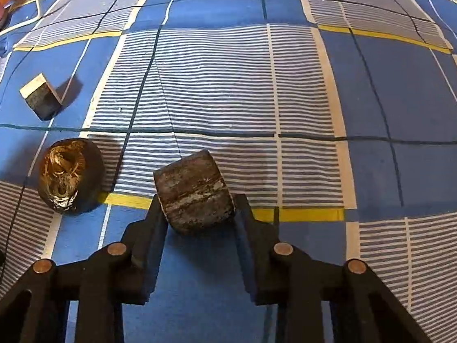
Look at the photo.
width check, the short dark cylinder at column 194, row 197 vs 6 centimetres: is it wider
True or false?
False.
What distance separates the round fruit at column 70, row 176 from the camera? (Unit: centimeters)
12.4 centimetres.
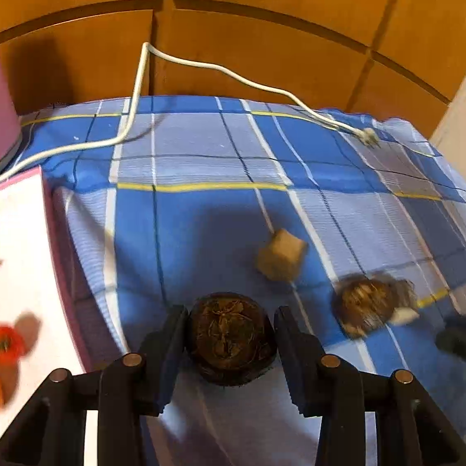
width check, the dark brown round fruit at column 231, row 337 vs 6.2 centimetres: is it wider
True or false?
False.
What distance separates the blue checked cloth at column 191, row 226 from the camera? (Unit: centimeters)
19.7 centimetres.
